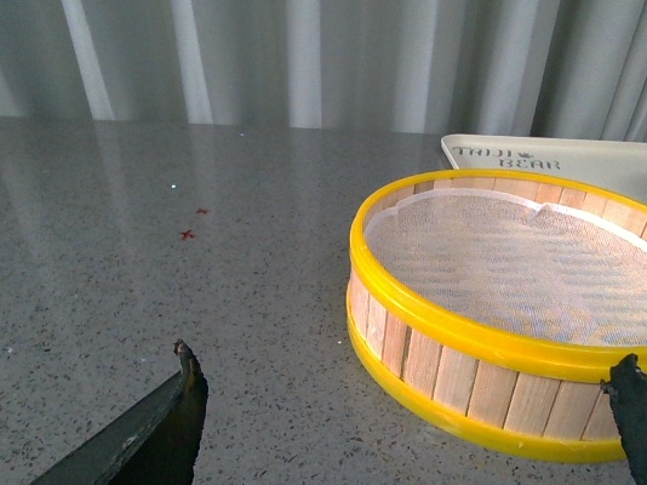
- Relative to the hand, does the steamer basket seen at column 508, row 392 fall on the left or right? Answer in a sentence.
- Horizontally, the steamer basket seen at column 508, row 392 is offset from the gripper to the right.
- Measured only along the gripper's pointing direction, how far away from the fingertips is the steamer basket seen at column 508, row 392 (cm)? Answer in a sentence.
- To be level with the steamer basket seen at column 508, row 392, the gripper must still advance 8.3 cm.
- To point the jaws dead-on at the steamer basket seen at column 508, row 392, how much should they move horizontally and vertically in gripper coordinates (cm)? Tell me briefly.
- You'd move 5.7 cm right and 8.1 cm down.
